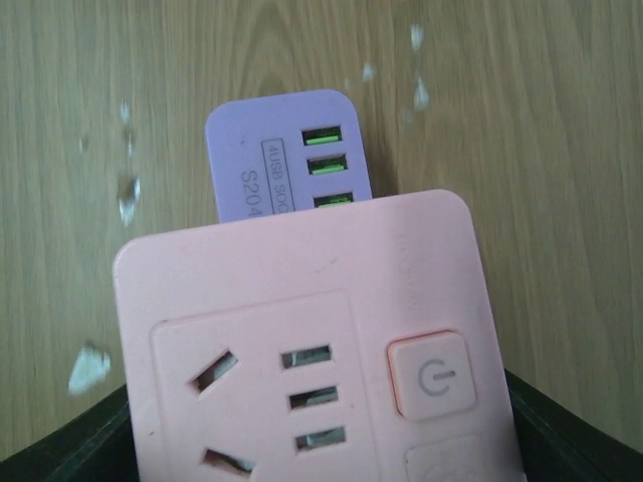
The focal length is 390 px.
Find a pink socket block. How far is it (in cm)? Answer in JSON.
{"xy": [301, 341], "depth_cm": 6.1}
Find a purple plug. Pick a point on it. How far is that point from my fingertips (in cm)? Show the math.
Where the fingertips would meet: pixel (325, 377), depth: about 9.6 cm
Purple plug: pixel (287, 151), depth: about 11.4 cm
Forward = object depth - fingertip depth = 11.4 - 9.6 = 1.8 cm
Right of the fingertips: about -1.1 cm
Down from the fingertips: about -5.9 cm
Total distance = sqrt(forward^2 + right^2 + down^2) = sqrt(1.8^2 + (-1.1)^2 + (-5.9)^2) = 6.3 cm
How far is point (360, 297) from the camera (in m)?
0.06
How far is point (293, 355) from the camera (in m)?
0.06
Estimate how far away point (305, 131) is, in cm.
11.6
